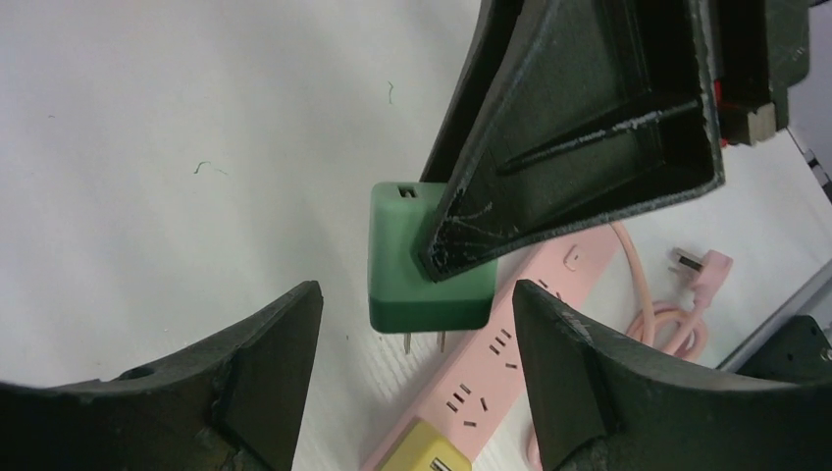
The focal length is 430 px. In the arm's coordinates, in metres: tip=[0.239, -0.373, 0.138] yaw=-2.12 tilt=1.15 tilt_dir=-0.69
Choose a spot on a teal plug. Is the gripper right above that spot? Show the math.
Teal plug: at (417, 304)
Going straight down, the gripper lands at: (417, 289)
Error right in the picture ≈ -0.005 m
Error up in the picture ≈ -0.008 m
Picture right, in the arm's axes = (cos(yaw), sin(yaw)) = (cos(-2.12), sin(-2.12)) = (-0.522, -0.853)
Picture up, in the arm's axes = (-sin(yaw), cos(yaw)) = (0.853, -0.522)
Move = error right × picture right + error up × picture up = -0.005 × (-0.522, -0.853) + (-0.008) × (0.853, -0.522) = (-0.004, 0.008) m
Goal = tip + move = (0.239, -0.373) + (-0.004, 0.008) = (0.235, -0.365) m
Length of the move = √((-0.004)² + 0.008²) = 0.009 m
Lined up (within 0.02 m)? 0.009 < 0.02, so yes
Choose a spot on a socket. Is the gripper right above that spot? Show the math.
Socket: at (475, 388)
Going straight down, the gripper lands at: (417, 289)
Error right in the picture ≈ 0.064 m
Error up in the picture ≈ -0.044 m
Picture right, in the arm's axes = (cos(yaw), sin(yaw)) = (cos(-2.12), sin(-2.12)) = (-0.522, -0.853)
Picture up, in the arm's axes = (-sin(yaw), cos(yaw)) = (0.853, -0.522)
Move = error right × picture right + error up × picture up = 0.064 × (-0.522, -0.853) + (-0.044) × (0.853, -0.522) = (-0.071, -0.032) m
Goal = tip + move = (0.239, -0.373) + (-0.071, -0.032) = (0.168, -0.405) m
Length of the move = √((-0.071)² + (-0.032)²) = 0.078 m
Lined up (within 0.02 m)? 0.078 ≥ 0.02, so no
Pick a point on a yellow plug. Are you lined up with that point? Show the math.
Yellow plug: at (426, 451)
Going straight down, the gripper lands at: (417, 289)
Error right in the picture ≈ 0.021 m
Error up in the picture ≈ -0.067 m
Picture right, in the arm's axes = (cos(yaw), sin(yaw)) = (cos(-2.12), sin(-2.12)) = (-0.522, -0.853)
Picture up, in the arm's axes = (-sin(yaw), cos(yaw)) = (0.853, -0.522)
Move = error right × picture right + error up × picture up = 0.021 × (-0.522, -0.853) + (-0.067) × (0.853, -0.522) = (-0.068, 0.017) m
Goal = tip + move = (0.239, -0.373) + (-0.068, 0.017) = (0.171, -0.356) m
Length of the move = √((-0.068)² + 0.017²) = 0.070 m
Lined up (within 0.02 m)? 0.070 ≥ 0.02, so no
